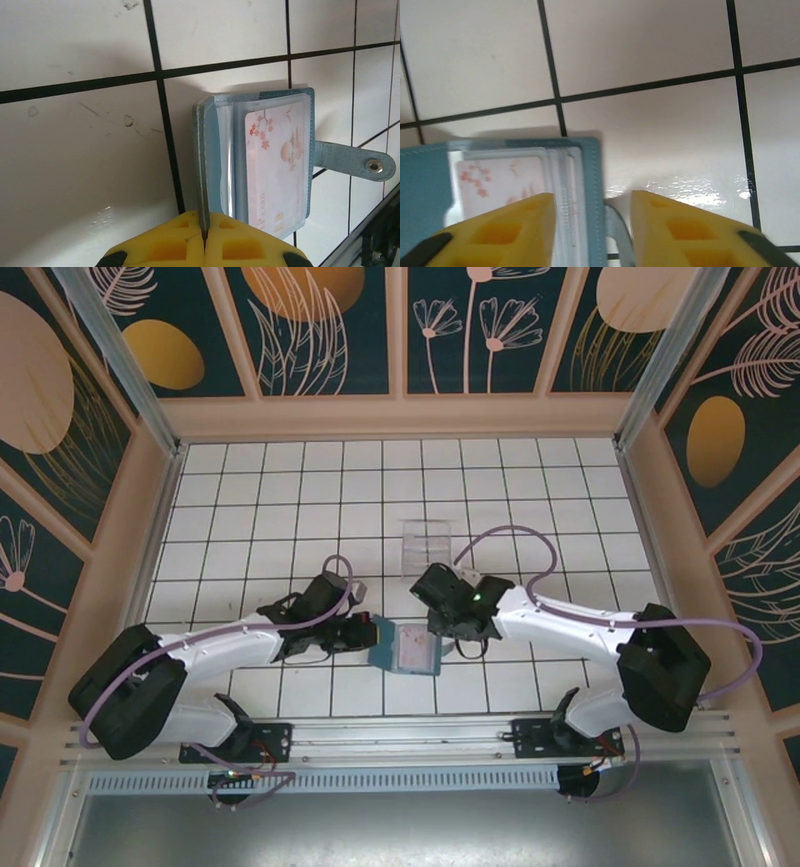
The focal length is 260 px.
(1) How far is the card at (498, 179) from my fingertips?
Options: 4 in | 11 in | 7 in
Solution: 4 in
